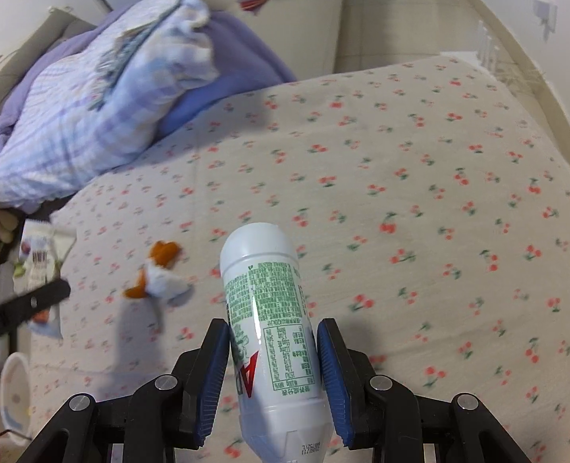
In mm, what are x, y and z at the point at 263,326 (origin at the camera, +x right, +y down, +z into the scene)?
(-7, 30, 89)

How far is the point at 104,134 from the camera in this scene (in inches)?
13.38

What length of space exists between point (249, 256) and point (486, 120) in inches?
11.54

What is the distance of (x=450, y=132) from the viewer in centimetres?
25.1

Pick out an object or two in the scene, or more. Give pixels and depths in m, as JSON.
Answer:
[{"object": "white drink bottle", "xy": [273, 337], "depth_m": 0.087}, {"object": "bed sheet", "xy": [432, 218], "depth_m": 0.220}]

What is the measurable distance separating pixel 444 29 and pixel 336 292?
1299 mm

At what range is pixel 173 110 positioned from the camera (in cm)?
35.4

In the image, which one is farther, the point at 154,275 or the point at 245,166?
the point at 245,166

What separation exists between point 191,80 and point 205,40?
0.05 meters

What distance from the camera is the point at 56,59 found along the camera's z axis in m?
1.01

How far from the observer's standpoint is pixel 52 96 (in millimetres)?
655

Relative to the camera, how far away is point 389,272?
0.696 ft

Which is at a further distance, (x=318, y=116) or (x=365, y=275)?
(x=318, y=116)

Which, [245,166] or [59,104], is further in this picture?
[59,104]

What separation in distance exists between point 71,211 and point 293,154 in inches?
15.85

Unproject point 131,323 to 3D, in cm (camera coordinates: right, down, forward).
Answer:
(-15.7, 9.3, 26.4)

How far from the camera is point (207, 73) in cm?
28.0

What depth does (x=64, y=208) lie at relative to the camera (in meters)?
0.45
